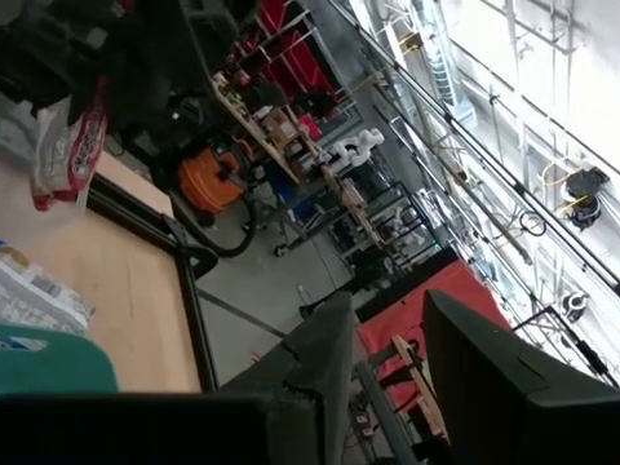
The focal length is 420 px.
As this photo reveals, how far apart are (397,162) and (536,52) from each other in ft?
6.647

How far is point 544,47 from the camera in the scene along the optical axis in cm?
360.9

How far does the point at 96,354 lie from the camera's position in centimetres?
40.5

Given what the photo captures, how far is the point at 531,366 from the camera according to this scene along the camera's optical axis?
6.2cm

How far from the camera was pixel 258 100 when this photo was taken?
144.03 inches

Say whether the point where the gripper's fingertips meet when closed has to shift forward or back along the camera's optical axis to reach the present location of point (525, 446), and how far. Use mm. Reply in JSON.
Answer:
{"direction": "back", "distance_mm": 53}

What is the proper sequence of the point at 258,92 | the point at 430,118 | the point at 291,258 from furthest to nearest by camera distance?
the point at 430,118 → the point at 291,258 → the point at 258,92

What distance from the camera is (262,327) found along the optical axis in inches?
121.41

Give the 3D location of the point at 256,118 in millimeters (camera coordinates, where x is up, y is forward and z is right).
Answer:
(998, 3694, -459)

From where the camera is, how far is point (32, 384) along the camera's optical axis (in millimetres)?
391

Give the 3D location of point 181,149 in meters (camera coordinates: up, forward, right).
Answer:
(0.621, 3.195, -0.948)

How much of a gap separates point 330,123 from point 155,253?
460.8cm

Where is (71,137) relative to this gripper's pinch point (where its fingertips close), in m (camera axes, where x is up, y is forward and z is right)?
(0.118, 0.349, -0.268)

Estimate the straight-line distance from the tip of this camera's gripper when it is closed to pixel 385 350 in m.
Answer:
2.895

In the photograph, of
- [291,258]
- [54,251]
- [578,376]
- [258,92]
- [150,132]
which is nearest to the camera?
[578,376]

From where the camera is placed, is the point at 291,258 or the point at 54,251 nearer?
the point at 54,251

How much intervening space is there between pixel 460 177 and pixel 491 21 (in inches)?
73.15

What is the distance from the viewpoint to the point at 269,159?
3945 mm

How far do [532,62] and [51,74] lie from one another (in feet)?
14.589

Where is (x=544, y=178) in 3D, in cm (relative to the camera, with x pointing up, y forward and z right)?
(61.7, 455.3, 268.9)

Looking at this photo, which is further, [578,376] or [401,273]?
[401,273]

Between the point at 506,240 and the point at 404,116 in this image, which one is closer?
the point at 506,240

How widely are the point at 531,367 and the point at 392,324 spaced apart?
16.387 ft

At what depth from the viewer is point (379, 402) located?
2.713 metres

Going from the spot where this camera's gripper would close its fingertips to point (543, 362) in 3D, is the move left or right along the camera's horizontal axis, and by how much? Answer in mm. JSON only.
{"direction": "right", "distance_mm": 17}

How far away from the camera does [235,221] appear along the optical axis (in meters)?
3.801

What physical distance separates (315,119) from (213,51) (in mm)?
4651
